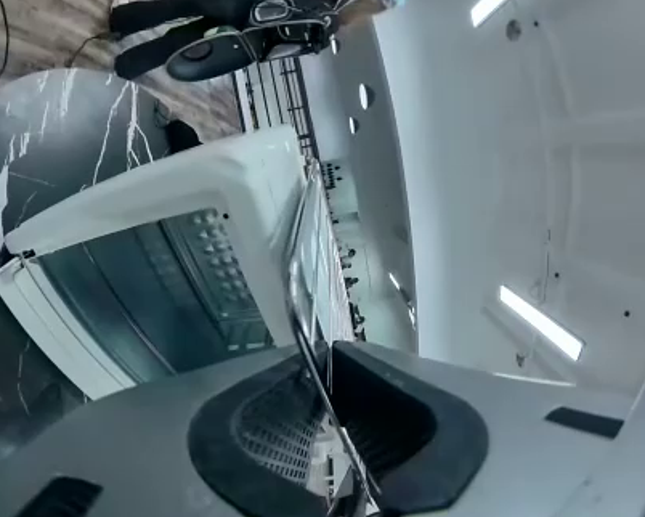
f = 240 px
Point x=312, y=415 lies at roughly 10 centimetres from the camera.
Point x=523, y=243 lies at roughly 266 centimetres from the camera.
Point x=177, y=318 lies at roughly 35 centimetres from the camera.
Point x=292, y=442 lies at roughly 9 centimetres from the camera.
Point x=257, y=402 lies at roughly 7 centimetres from the camera.
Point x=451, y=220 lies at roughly 339 centimetres from the camera.
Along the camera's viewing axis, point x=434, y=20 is 225 centimetres out.
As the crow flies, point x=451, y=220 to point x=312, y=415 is 388 centimetres.
